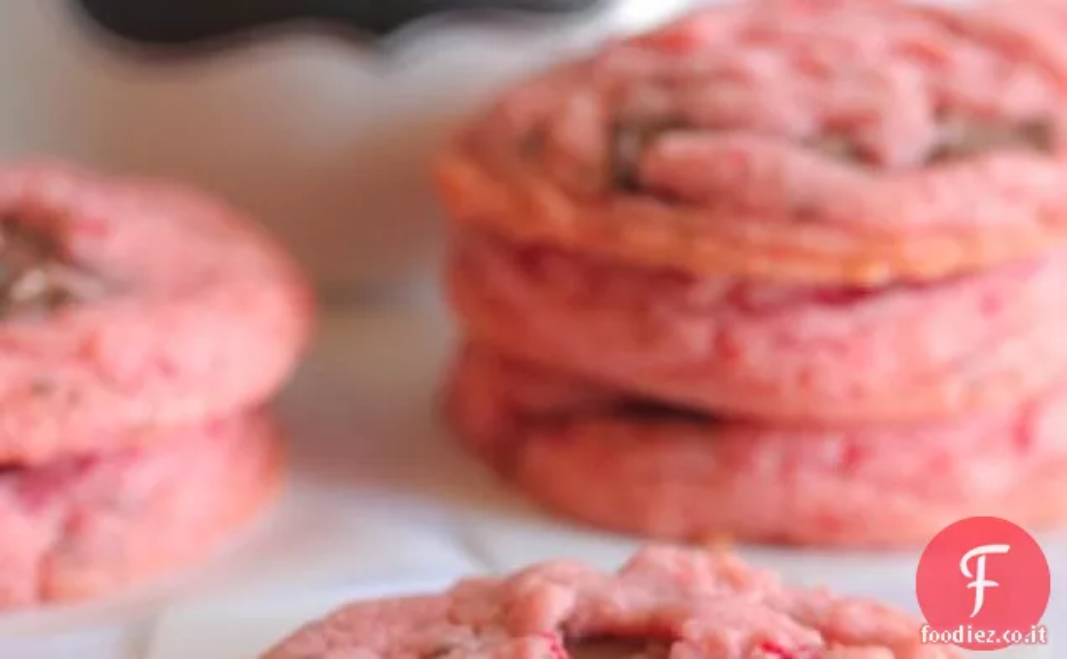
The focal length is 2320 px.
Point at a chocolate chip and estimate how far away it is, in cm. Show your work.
Pixel: (992, 138)
Edge pixels: (933, 146), (1056, 131)
Size in the image = √((1056 - 933)² + (146 - 131)²) = 124 px
True size ≈ 1.4 cm
Distance from the camera = focal length × true size / size in the image = 2320 × 1.4 / 124 = 26.2 cm
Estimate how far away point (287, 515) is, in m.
0.28
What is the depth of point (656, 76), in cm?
27.4
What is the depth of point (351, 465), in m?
0.30
